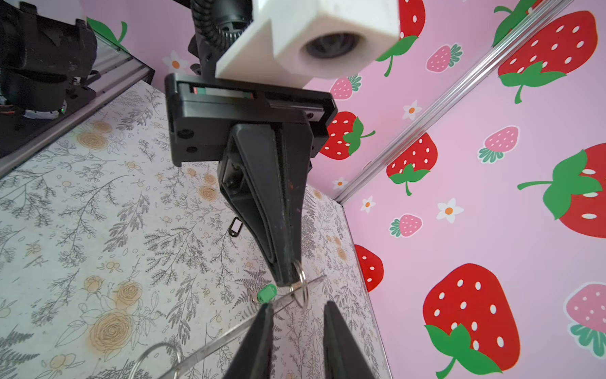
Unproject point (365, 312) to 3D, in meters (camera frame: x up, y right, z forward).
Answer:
(-0.289, 0.156, 0.581)

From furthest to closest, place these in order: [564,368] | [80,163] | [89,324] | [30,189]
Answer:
1. [564,368]
2. [80,163]
3. [30,189]
4. [89,324]

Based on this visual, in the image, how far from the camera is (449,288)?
52.3 cm

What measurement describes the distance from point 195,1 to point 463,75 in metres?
0.815

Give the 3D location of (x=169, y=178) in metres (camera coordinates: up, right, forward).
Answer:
(0.020, -0.255, 0.432)

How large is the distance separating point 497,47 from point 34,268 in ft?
3.363

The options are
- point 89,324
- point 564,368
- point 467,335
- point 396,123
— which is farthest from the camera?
point 396,123

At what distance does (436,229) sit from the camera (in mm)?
599

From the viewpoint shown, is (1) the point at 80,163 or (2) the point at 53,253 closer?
(2) the point at 53,253

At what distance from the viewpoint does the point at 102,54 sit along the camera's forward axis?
509 millimetres

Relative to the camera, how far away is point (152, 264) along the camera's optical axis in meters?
0.324

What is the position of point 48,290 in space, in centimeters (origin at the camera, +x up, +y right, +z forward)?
(-10.2, -27.5, 24.1)

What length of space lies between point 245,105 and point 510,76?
795mm

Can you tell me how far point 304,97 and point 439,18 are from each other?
0.676 m

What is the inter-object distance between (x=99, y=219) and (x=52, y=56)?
205 mm

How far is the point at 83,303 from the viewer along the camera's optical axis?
9.98 inches

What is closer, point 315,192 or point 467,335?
point 467,335

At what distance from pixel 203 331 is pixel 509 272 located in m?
0.562

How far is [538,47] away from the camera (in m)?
0.584

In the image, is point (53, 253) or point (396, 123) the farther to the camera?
point (396, 123)

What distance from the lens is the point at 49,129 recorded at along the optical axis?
33.9cm

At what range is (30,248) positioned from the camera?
0.251 meters

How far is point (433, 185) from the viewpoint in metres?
0.657
